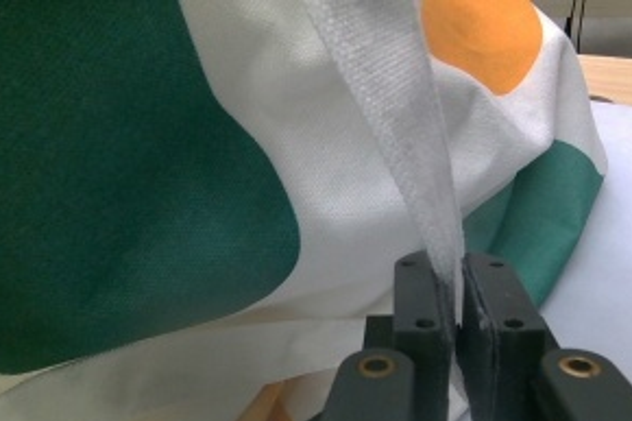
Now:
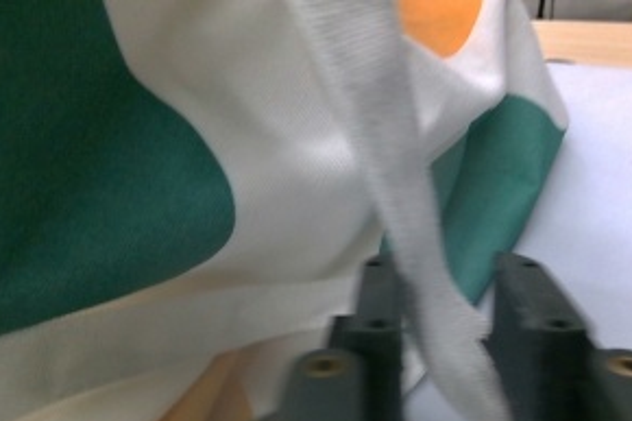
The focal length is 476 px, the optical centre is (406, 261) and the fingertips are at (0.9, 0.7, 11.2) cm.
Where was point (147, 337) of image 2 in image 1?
[206, 365]
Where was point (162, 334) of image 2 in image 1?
[220, 364]
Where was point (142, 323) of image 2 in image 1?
[203, 353]
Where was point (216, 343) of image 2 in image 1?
[271, 372]
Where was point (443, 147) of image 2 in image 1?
[491, 192]
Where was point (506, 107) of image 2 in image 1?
[553, 155]
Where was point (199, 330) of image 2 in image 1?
[256, 359]
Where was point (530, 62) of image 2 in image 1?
[578, 111]
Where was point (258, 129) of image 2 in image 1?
[324, 166]
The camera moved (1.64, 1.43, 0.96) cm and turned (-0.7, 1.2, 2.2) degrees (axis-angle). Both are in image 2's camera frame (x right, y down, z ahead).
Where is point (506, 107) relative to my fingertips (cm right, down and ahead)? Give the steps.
In image 1: (553, 155)
Lens distortion: small
Corrected for the turn = (553, 155) rotated by (0.7, -1.2, -2.2) degrees = (538, 144)
Disparity in y = 144 - 107 = 37 px
Pixels from centre = 144 - 261 = -117 px
Depth = (focal length · move down - pixels from centre · move ahead) / disparity = (476 · 1.43 - (-117) · 0.96) / 37 = (680.68 - (-112.32)) / 37 = 793 / 37 = 21.4 cm
Right of the camera = (x - centre x) · depth / focal length = (506 - 406) · 21.4 / 476 = 4.5 cm
Down from the camera = (y - centre y) · depth / focal length = (107 - 261) · 21.4 / 476 = -6.9 cm
Offset = (right, down, depth) - fingertips = (4.5, -6.9, 21.4) - (0.9, 0.7, 11.2) = (3.6, -7.6, 10.2) cm
If I closed now, would that point be between the fingertips? no
